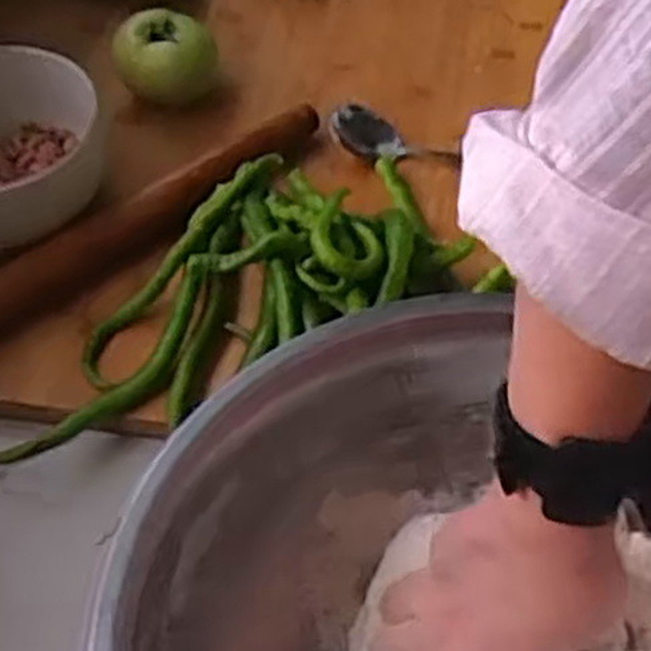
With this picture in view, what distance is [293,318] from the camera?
0.551 metres

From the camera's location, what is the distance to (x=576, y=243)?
28.7 cm

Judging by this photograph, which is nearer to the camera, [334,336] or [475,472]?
[334,336]

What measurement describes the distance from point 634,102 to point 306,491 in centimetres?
29.8

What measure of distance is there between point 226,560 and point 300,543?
4.2cm

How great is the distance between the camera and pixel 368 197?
696 mm

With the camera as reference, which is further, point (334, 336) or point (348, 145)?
point (348, 145)

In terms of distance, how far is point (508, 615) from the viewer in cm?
41.0

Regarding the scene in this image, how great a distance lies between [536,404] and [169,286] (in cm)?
31.4

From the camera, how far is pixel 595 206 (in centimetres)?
28.4

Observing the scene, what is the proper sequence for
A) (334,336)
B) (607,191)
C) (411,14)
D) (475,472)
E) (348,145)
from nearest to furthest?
1. (607,191)
2. (334,336)
3. (475,472)
4. (348,145)
5. (411,14)

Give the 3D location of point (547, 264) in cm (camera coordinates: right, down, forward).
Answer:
(6.6, -1.8, 29.0)

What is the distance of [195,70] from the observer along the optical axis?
71.3 centimetres

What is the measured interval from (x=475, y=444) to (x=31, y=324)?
271mm

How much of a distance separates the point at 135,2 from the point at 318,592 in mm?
512

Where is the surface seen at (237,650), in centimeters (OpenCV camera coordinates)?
(-4.0, 14.9, 46.5)

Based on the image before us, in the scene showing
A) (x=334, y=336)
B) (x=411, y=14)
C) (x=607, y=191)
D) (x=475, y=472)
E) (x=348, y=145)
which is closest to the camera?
(x=607, y=191)

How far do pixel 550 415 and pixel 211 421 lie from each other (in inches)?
6.47

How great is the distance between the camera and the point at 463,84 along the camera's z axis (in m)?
0.759

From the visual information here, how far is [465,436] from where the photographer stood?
20.86 inches

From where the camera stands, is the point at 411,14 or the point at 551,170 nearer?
the point at 551,170

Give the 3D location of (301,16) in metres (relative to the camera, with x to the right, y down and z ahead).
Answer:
(-0.018, -0.247, 0.800)

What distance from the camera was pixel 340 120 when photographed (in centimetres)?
68.5
